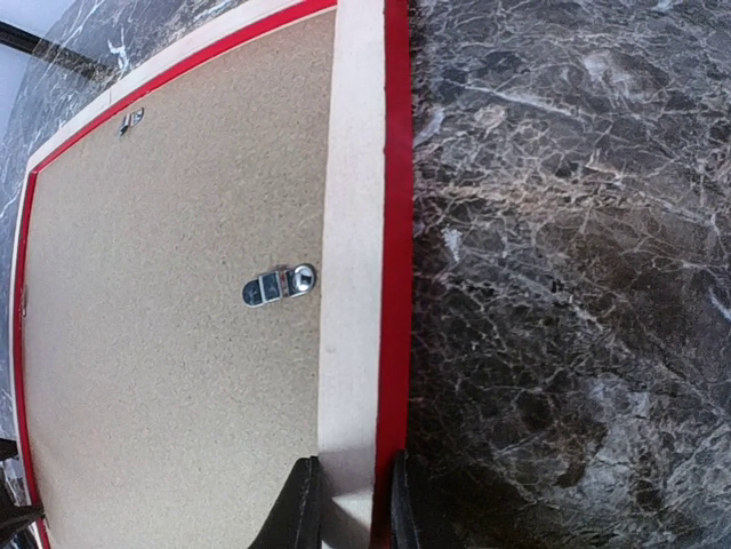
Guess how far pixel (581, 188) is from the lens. 8.4 centimeters
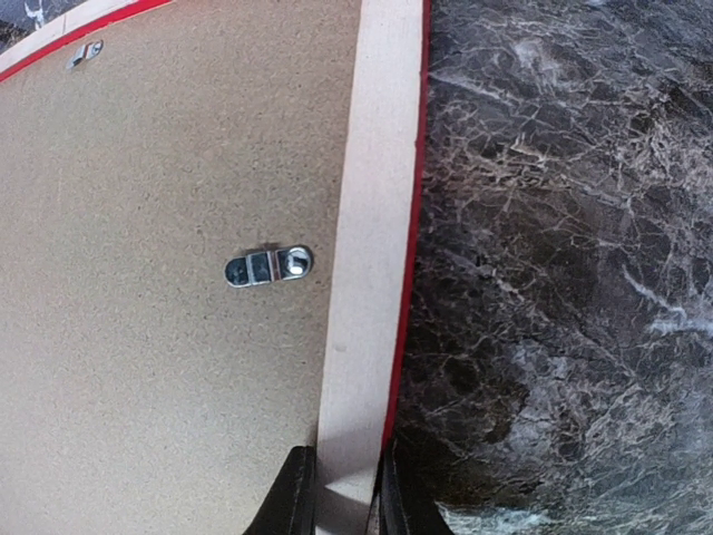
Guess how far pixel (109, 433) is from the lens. 12.5 centimeters
